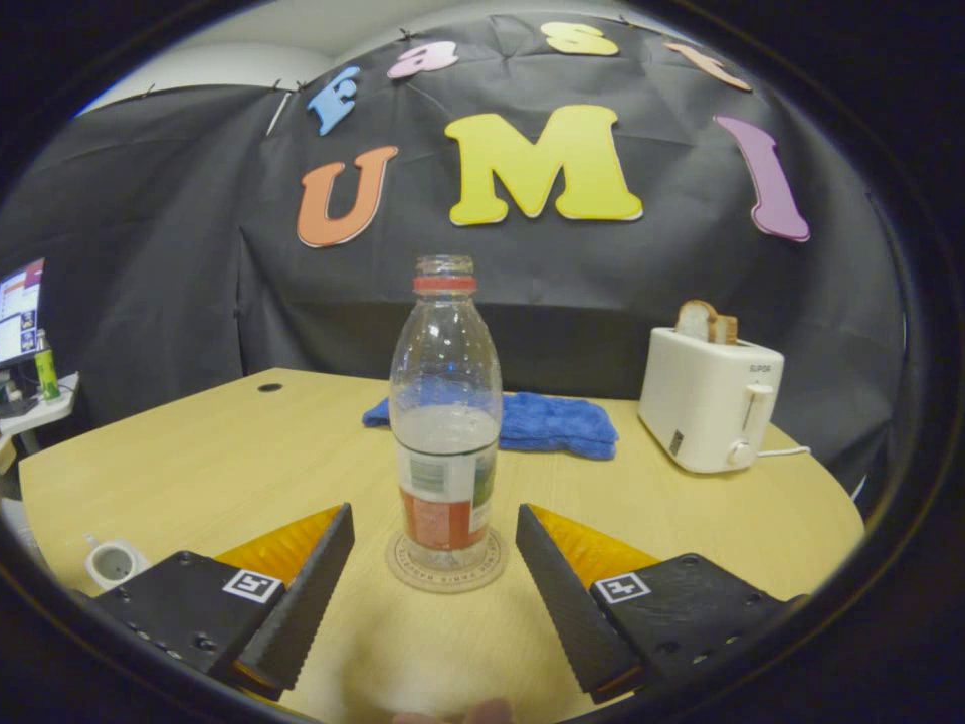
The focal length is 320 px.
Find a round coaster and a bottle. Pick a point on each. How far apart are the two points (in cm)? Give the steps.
Round coaster: at (429, 579), depth: about 18.2 cm
Bottle: at (447, 385), depth: about 14.6 cm
Offset in the image plane: about 16.0 cm
Depth offset = 18.2 - 14.6 = 3.6 cm
Straight-line distance = sqrt(offset in the image plane^2 + depth offset^2) = sqrt(16.0^2 + 3.6^2) = 16.4 cm
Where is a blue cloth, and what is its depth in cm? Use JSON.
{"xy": [550, 423], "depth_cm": 41.5}
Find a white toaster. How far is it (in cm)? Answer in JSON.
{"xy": [711, 385], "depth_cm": 24.9}
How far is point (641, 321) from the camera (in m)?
0.44
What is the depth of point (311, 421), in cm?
48.5
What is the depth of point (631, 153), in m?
0.36
